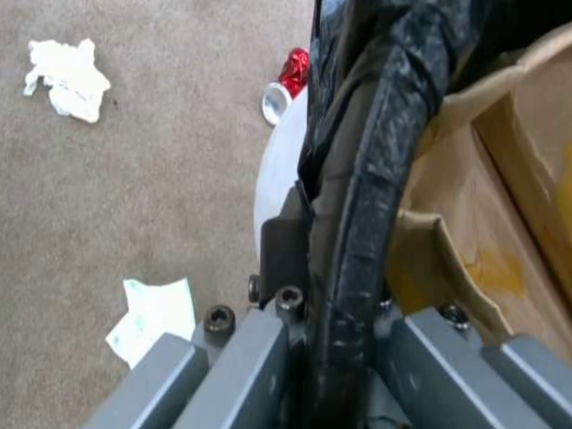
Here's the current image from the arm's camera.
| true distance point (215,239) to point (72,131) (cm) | 21.4 |
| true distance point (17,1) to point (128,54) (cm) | 15.2 |
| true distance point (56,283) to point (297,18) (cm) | 58.0 |
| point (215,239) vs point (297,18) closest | point (215,239) |
